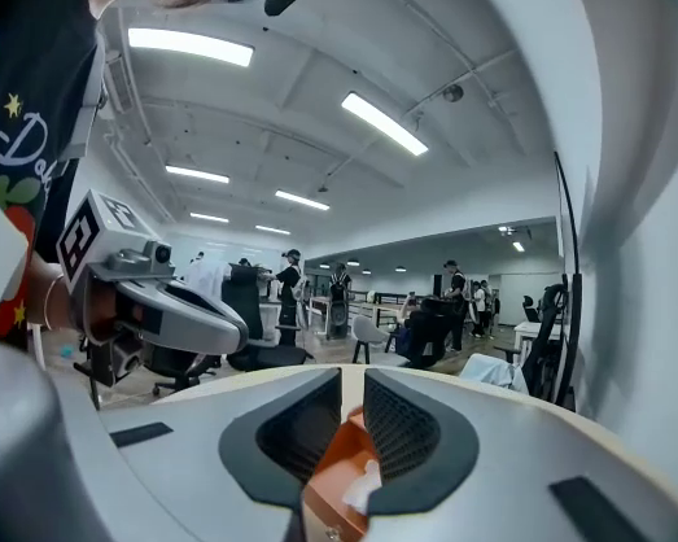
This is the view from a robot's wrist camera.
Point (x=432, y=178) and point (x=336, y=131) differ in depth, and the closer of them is point (x=336, y=131).
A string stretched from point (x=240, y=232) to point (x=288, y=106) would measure 13.9 ft.
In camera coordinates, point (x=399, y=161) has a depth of 10.5 ft.
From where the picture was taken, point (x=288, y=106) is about 7.3 ft away.
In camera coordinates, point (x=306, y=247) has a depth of 19.3 ft.
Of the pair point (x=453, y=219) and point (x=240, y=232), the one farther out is point (x=240, y=232).
